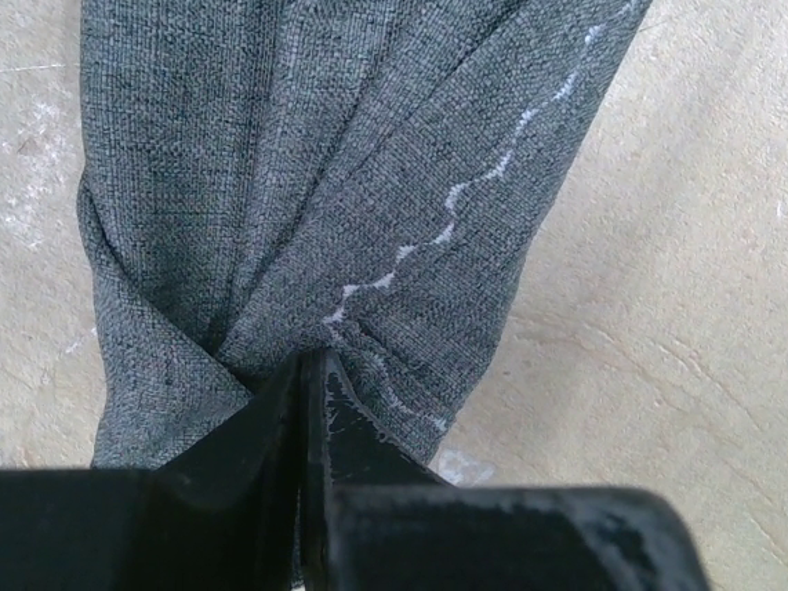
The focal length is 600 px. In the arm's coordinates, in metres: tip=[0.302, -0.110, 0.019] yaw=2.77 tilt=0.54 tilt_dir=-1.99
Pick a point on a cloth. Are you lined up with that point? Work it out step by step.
Cloth: pixel (348, 79)
Where the gripper would land: (312, 347)
Error right in the picture ≈ 0.009 m
Error up in the picture ≈ 0.068 m
Picture right, in the arm's axes = (cos(yaw), sin(yaw)) = (cos(2.77), sin(2.77)) = (-0.932, 0.363)
Picture up, in the arm's axes = (-sin(yaw), cos(yaw)) = (-0.363, -0.932)
Move = error right × picture right + error up × picture up = 0.009 × (-0.932, 0.363) + 0.068 × (-0.363, -0.932) = (-0.033, -0.060) m
Goal = tip + move = (0.302, -0.110) + (-0.033, -0.060) = (0.269, -0.170) m
Distance to move = √((-0.033)² + (-0.060)²) = 0.068 m
Lined up (within 0.02 m)? 0.068 ≥ 0.02, so no
